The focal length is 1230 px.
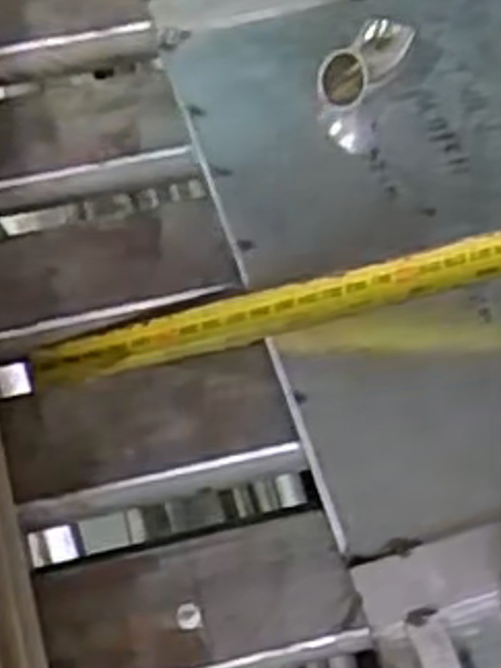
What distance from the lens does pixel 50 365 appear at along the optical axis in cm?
50.2

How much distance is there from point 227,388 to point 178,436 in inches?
1.09

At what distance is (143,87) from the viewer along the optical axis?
0.553 m

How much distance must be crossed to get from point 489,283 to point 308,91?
0.128 meters

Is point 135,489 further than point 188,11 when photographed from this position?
No

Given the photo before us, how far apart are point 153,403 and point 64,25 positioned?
0.640 ft

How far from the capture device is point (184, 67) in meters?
0.554

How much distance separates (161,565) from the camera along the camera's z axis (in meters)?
0.442

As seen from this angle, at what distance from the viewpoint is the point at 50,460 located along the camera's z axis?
0.461 m

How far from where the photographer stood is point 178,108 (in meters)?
0.538

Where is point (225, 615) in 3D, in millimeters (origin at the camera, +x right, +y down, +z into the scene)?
(-9, 99, 428)

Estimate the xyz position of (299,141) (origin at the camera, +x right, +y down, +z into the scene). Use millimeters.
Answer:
(22, -83, 531)

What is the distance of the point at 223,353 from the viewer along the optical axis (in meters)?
0.482

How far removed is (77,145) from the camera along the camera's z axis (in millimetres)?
535

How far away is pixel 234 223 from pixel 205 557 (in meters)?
0.145

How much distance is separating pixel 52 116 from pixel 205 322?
5.02 inches

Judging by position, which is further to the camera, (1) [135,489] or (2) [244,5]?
(2) [244,5]

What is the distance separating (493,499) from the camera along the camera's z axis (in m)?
0.440

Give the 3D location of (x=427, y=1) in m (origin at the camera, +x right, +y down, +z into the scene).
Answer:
(0.080, -0.150, 0.556)

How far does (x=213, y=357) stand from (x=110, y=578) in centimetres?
9.4
